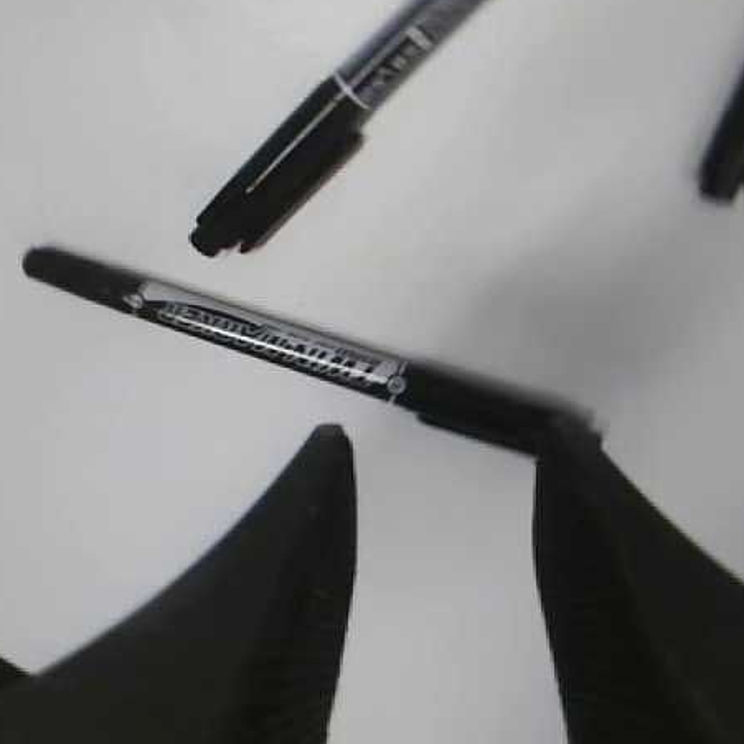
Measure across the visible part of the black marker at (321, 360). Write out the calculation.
Real size ≈ 12.4 cm
Edge pixels: (24, 269), (542, 428)
Size in the image = sqrt((542 - 24)^2 + (428 - 269)^2) = 542 px
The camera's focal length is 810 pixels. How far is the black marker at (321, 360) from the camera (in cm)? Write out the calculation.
Depth = focal length * real size / size in the image = 810 * 12.4 / 542 = 18.5 cm
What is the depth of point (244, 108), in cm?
17.3
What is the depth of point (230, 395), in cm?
20.0
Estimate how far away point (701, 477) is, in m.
0.197
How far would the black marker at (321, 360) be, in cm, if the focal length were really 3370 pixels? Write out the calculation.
Depth = focal length * real size / size in the image = 3370 * 12.4 / 542 = 77.1 cm
